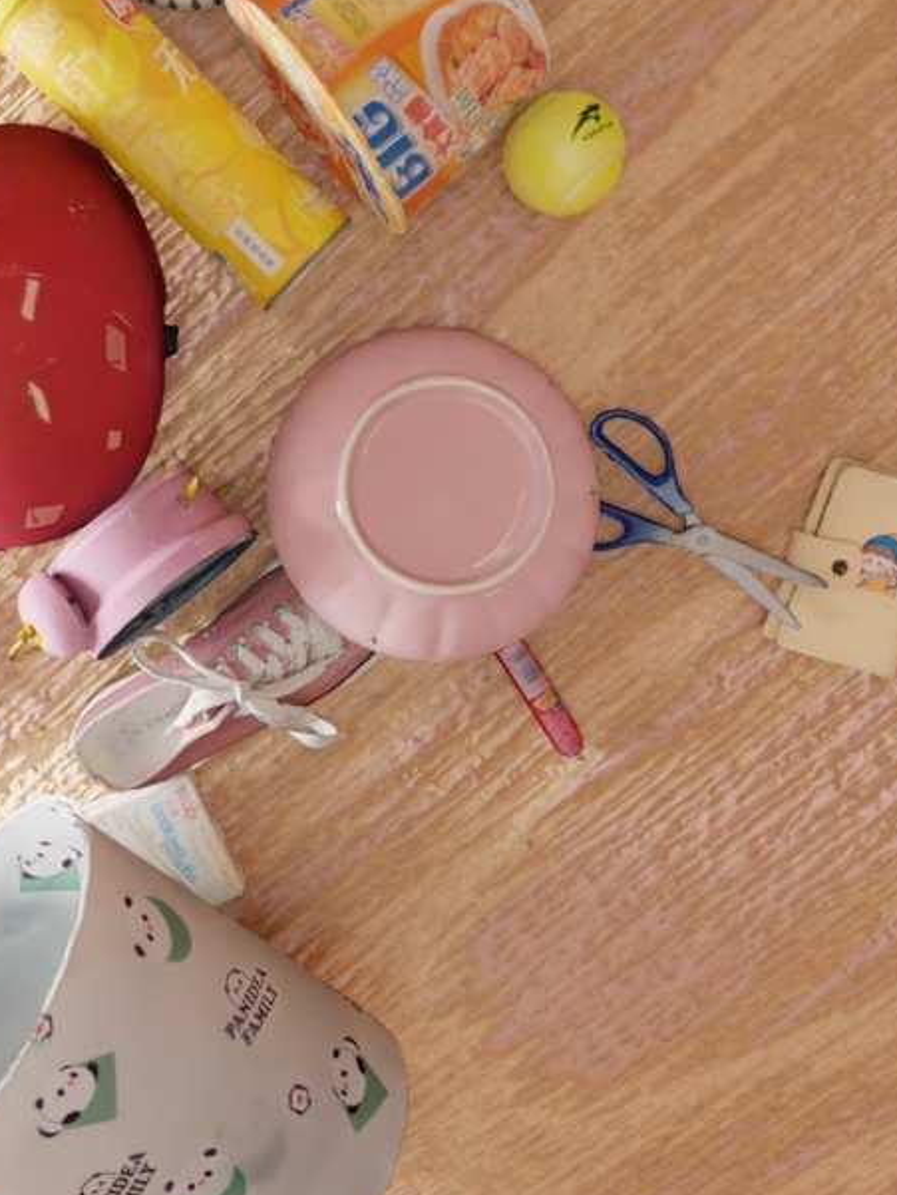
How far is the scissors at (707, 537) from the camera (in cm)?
105.4
